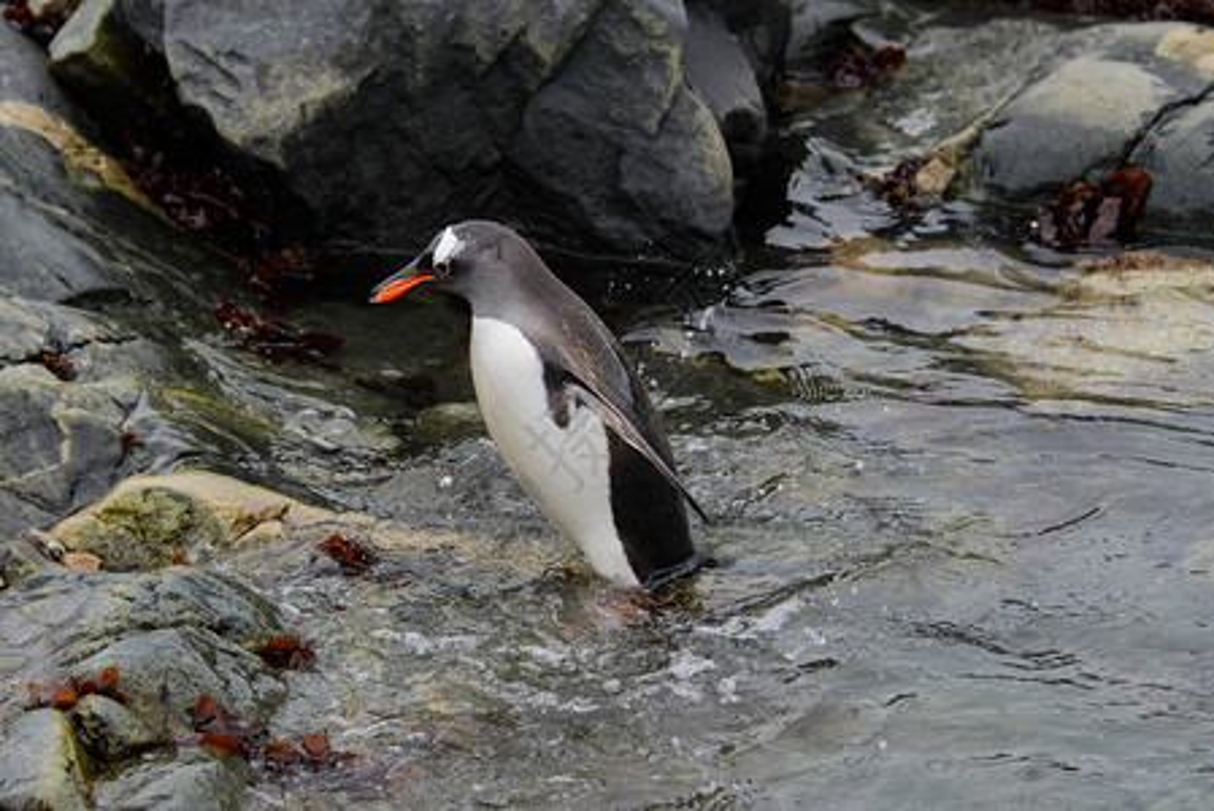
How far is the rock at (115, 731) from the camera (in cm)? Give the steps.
Endpoints: (76, 732), (157, 732)
Physical size ~ 22.0 cm
Size in pixels = 157 - 76 = 81 px
Focal length ~ 2900 px
Distance = focal length * physical size / size in pixels = 2900 * 22.0 / 81 = 787.7 cm
